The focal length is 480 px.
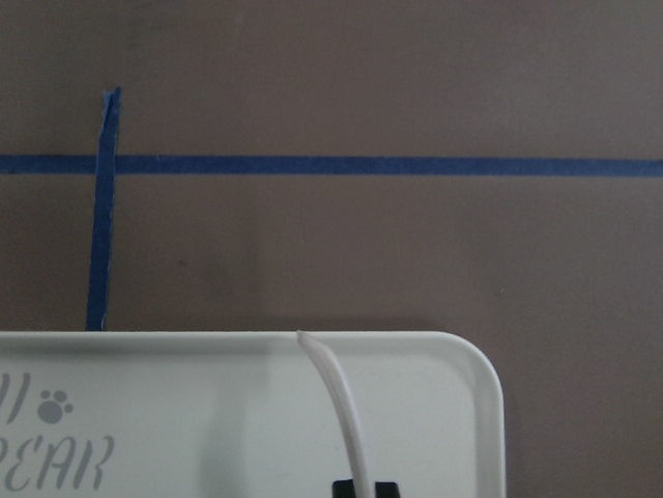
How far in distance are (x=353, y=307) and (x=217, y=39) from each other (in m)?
0.162

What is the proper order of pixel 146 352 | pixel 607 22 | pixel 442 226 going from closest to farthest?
pixel 146 352
pixel 442 226
pixel 607 22

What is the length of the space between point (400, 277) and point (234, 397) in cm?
10.2

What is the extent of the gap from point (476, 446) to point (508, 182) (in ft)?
0.451

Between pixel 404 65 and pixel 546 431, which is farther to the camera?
pixel 404 65

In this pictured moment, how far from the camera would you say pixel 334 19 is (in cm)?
26.8

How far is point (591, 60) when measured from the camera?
0.273 meters

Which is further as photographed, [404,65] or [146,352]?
[404,65]

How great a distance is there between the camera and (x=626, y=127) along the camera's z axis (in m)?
0.269

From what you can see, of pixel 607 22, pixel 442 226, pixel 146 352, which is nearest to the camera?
pixel 146 352

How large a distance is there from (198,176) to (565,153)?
0.652 ft

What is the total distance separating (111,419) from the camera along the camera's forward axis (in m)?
0.228

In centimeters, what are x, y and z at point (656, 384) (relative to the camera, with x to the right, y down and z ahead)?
(16.8, 6.9, 24.9)

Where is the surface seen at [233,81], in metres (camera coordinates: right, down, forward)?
(-0.053, -0.092, 0.260)

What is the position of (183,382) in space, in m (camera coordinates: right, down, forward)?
(-0.072, 0.063, 0.233)

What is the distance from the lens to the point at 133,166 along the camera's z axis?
0.250 metres

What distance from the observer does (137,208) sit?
247 millimetres

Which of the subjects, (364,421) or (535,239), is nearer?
(364,421)

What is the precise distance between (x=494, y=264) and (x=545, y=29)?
0.459ft

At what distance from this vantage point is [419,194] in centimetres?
25.7

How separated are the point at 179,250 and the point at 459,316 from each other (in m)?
0.147

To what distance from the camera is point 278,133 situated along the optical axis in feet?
0.843

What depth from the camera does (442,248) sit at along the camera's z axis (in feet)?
0.830
